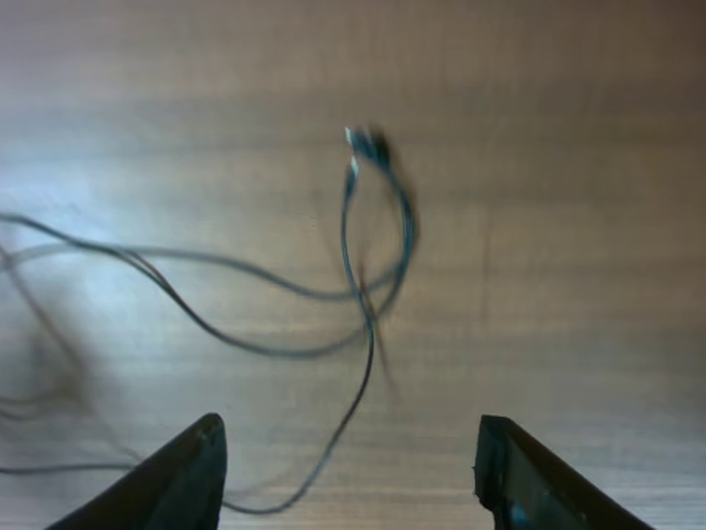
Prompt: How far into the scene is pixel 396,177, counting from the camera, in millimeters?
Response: It's roughly 382mm from the lens.

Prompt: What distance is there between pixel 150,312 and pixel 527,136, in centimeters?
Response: Approximately 33.6cm.

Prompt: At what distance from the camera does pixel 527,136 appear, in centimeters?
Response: Approximately 37.5cm.

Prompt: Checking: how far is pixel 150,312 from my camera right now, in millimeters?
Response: Pixel 150,312 sits about 394mm away.

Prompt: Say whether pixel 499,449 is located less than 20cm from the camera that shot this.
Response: yes

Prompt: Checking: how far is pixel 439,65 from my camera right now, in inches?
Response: Looks like 15.1in.

